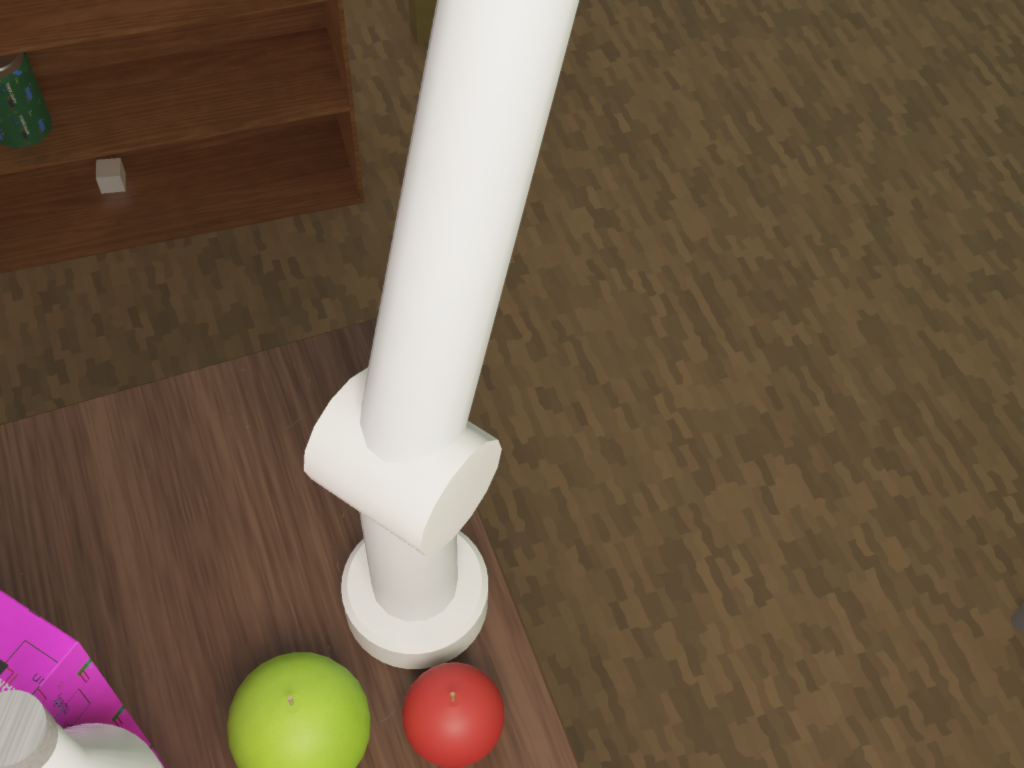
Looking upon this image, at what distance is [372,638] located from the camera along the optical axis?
2.662ft

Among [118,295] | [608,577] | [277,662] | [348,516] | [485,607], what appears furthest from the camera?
[118,295]

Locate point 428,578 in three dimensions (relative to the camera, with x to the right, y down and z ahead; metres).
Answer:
(-0.049, 0.113, 0.766)

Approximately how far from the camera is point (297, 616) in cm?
85.2

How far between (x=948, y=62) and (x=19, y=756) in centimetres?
203.2

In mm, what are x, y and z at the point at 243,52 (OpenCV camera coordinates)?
(-382, -472, 1869)

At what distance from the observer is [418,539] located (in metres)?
0.663

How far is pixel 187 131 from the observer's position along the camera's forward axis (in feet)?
5.865

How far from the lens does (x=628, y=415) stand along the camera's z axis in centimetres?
180.7

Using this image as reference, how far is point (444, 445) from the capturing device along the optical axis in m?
0.657

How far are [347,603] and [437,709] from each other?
9.8 centimetres

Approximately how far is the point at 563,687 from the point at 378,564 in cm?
89.4

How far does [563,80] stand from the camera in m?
2.140

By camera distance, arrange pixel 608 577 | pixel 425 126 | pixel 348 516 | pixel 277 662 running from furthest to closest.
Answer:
1. pixel 608 577
2. pixel 348 516
3. pixel 277 662
4. pixel 425 126

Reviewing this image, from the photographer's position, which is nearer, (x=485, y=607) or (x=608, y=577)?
(x=485, y=607)

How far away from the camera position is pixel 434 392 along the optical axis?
625mm

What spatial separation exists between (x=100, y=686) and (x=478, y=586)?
0.251 metres

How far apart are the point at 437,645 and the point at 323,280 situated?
1171mm

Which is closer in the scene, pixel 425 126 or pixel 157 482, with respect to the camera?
pixel 425 126

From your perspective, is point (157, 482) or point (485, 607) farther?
point (157, 482)

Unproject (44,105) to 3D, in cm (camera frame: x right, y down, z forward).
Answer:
(-62.3, -37.1, 174.8)

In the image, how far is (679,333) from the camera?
6.173ft

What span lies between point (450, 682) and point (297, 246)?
126.5 centimetres
